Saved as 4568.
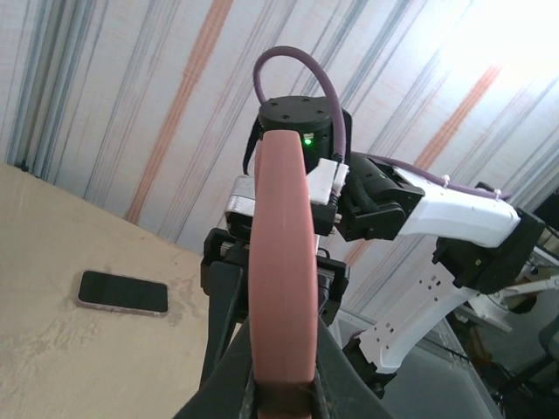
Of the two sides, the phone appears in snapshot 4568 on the left.
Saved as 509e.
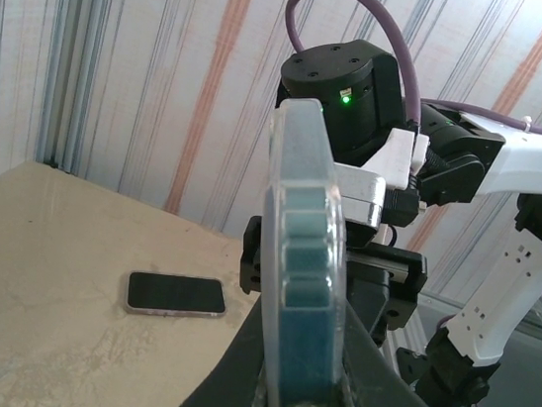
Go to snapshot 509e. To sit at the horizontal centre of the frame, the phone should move right.
